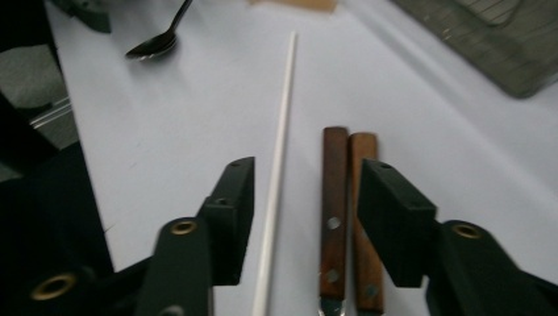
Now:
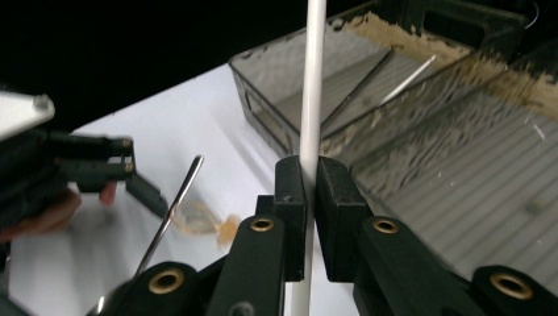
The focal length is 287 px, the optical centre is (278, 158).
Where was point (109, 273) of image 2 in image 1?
[145, 31]
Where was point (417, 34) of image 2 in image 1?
out of view
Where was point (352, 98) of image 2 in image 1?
out of view
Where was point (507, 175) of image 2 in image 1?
out of view
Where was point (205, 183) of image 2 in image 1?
out of view
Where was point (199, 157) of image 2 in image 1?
out of view
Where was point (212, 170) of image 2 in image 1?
out of view
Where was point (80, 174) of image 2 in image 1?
out of view
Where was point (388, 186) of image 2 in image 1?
out of view
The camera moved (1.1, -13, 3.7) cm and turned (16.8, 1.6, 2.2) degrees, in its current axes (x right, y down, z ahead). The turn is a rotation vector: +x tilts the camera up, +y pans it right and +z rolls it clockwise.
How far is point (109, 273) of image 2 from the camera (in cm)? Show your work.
In image 1: (145, 31)
Lens distortion: small
Corrected for the turn = (145, 31) rotated by (-16.8, -1.6, -2.2) degrees = (143, 126)
Shift in y = 126 - 273 = -147 px
Pixels from centre = 126 - 158 = -32 px
Depth = (focal length × move down - pixels from centre × move ahead) / shift = (287 × (-13) - (-32) × 3.7) / (-147) = (-3731 - (-118.4)) / (-147) = -3612.6 / (-147) = 24.6 cm
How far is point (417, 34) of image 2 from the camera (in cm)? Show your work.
In image 1: out of view, so can't triangulate
Depth by eye ≈ 38.3 cm
